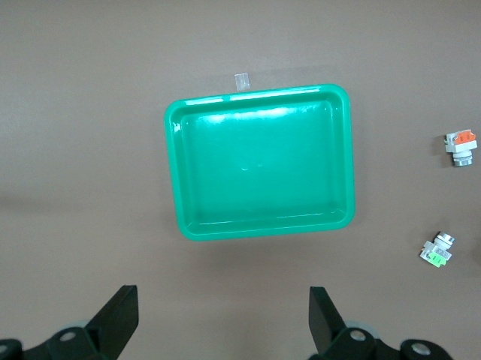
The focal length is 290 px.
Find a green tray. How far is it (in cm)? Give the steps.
Location: (259, 161)
Endpoints: (169, 171), (352, 155)
Size in pixels = √((352 - 169)² + (171 - 155)²) = 184 px
Physical size ≈ 33.4 cm
Distance = focal length × physical size / size in pixels = 290 × 33.4 / 184 = 52.6 cm
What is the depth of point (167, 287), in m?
0.62
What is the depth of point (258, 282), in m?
0.61
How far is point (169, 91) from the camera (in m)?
0.55
